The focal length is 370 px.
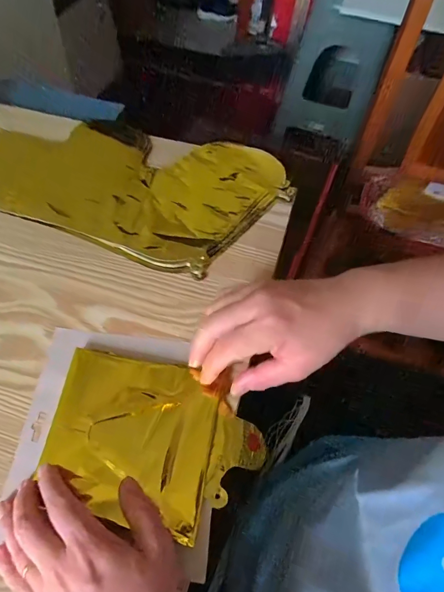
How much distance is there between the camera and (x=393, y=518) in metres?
0.209

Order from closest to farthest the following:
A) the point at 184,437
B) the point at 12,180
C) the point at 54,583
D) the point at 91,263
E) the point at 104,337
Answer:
the point at 54,583 < the point at 184,437 < the point at 104,337 < the point at 91,263 < the point at 12,180

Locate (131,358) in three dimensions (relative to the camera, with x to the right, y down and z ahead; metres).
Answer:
(-0.084, 0.058, 0.323)

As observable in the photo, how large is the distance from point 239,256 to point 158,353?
14.6 cm

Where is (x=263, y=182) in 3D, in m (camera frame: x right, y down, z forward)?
(0.047, -0.134, 0.486)

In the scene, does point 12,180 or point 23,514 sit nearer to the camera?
point 23,514

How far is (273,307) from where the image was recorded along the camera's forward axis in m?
0.267

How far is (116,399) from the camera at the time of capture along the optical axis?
11.72 inches

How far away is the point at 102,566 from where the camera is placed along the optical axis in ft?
0.641

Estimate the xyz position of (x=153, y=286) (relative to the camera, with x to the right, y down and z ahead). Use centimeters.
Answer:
(-7.3, -0.8, 38.2)

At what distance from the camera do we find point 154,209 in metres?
0.439

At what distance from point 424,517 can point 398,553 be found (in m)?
0.025

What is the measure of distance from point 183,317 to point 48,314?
0.444 ft

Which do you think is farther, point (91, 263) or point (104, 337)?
point (91, 263)

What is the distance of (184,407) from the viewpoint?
0.985 feet

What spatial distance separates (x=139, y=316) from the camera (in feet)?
1.180

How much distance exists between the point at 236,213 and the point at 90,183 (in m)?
0.182

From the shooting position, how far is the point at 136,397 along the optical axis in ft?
0.985

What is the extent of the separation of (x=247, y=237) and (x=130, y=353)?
0.190 meters

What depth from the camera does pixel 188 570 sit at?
0.232 metres

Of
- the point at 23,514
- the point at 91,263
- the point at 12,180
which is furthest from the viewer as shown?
the point at 12,180

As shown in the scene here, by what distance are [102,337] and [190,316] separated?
8.8cm

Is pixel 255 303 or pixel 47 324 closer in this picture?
pixel 255 303
